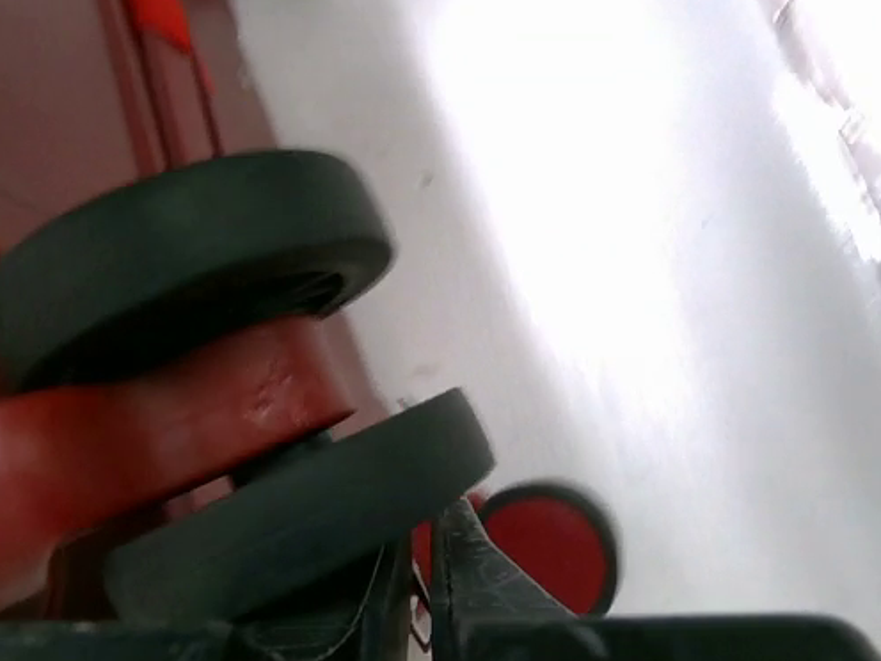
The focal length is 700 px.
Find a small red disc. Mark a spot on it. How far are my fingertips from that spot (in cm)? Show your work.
Where the fingertips would meet: pixel (423, 499), depth ≈ 14.9 cm
Small red disc: pixel (562, 539), depth ≈ 26.5 cm
Ahead = object depth − fingertip depth = 26.5 − 14.9 = 11.6 cm
Right of the fingertips ≈ 4.8 cm
Down from the fingertips ≈ 2.8 cm
Straight-line distance = √(ahead² + right² + down²) = √(11.6² + 4.8² + 2.8²) = 12.9 cm
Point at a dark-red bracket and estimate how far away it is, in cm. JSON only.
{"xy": [55, 468], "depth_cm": 8.9}
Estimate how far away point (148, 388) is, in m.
0.10
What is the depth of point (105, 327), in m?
0.08
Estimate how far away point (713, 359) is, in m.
0.27
